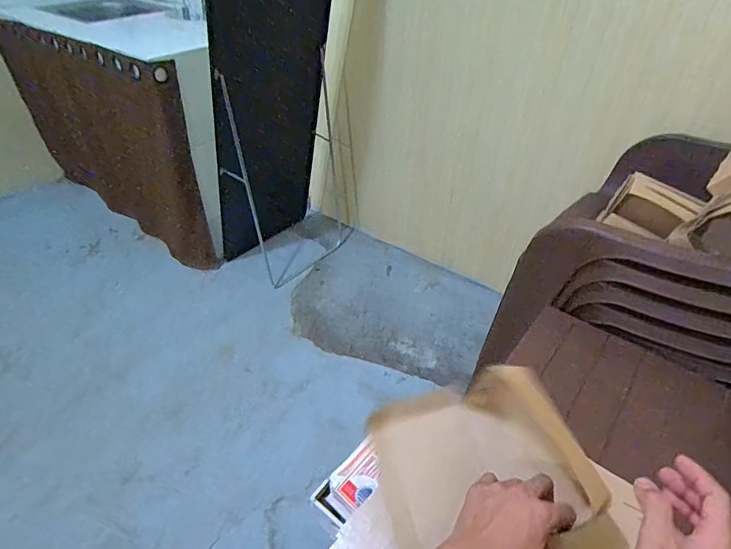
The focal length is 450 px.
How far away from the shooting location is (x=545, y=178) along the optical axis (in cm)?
137.6

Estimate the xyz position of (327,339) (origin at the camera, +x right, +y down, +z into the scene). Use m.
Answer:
(-0.130, 0.221, 1.523)

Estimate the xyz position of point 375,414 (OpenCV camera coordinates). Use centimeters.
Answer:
(1.3, 18.7, 59.6)

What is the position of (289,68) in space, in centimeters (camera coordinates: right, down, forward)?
(-25.7, -69.7, 151.3)

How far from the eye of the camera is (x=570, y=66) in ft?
3.996

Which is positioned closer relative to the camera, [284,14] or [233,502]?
[233,502]

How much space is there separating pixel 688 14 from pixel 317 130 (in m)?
1.165

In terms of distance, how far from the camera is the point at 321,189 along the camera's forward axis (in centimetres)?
193.8

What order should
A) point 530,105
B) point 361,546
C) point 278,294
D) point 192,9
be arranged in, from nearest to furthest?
point 361,546
point 530,105
point 278,294
point 192,9

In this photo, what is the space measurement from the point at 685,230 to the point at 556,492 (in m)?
0.488

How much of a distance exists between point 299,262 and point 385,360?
22.38 inches

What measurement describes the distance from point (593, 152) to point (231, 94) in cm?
112.1

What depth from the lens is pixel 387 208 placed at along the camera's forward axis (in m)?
1.886

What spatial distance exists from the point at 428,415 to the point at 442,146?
1.209 m

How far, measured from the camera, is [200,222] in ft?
5.434

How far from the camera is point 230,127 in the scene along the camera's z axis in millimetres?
1452

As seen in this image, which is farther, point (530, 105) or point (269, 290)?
point (269, 290)

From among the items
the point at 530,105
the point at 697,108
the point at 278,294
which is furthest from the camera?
the point at 278,294

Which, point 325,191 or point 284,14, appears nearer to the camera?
point 284,14

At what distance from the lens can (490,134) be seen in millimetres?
1447

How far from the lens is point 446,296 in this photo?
1.642m

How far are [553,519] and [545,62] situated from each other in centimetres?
122.4

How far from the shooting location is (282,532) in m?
1.046
